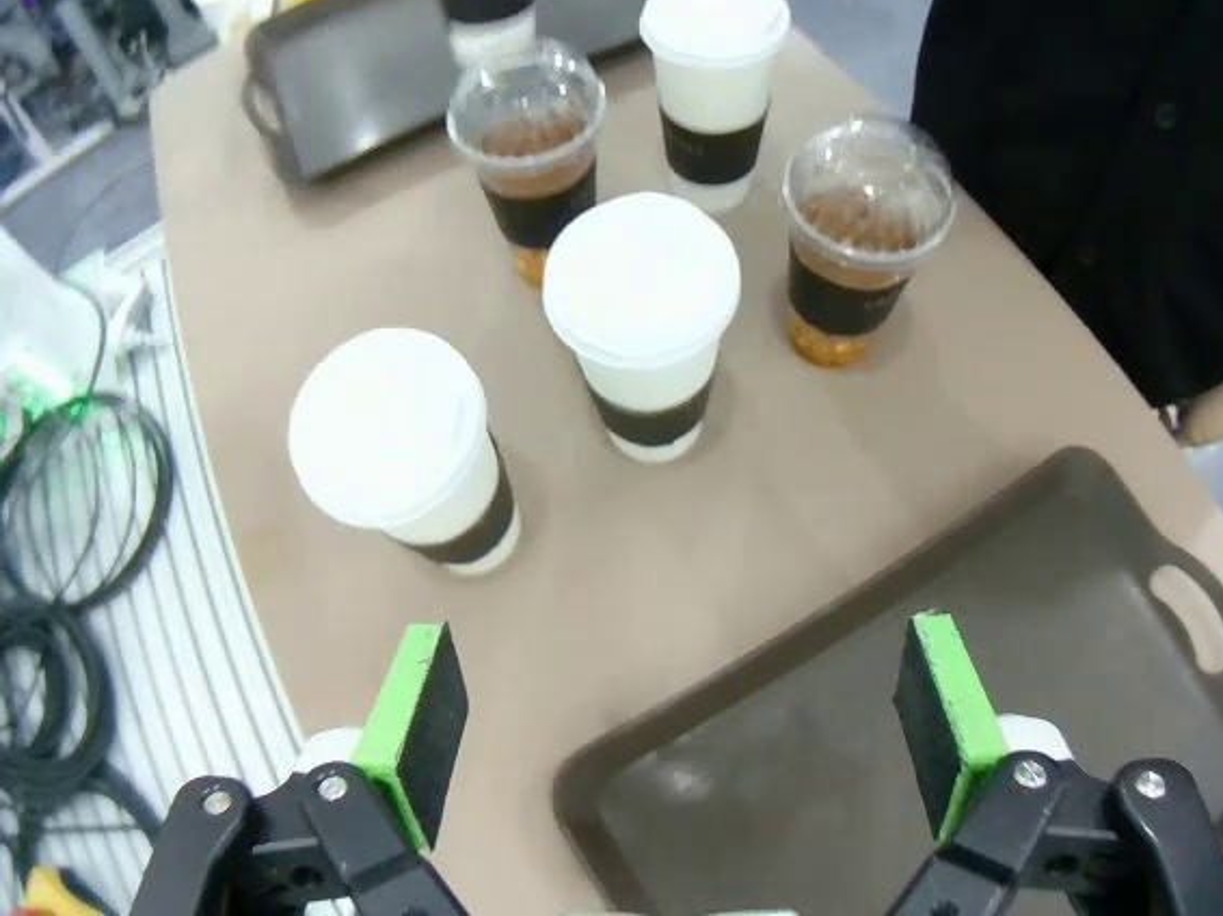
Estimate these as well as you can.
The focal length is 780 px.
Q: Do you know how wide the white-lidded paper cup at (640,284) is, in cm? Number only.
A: 8.1
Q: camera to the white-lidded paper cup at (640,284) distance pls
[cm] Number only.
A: 33.5
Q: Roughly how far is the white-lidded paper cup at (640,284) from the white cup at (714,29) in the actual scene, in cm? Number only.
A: 19.0
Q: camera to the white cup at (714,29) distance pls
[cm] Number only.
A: 41.6
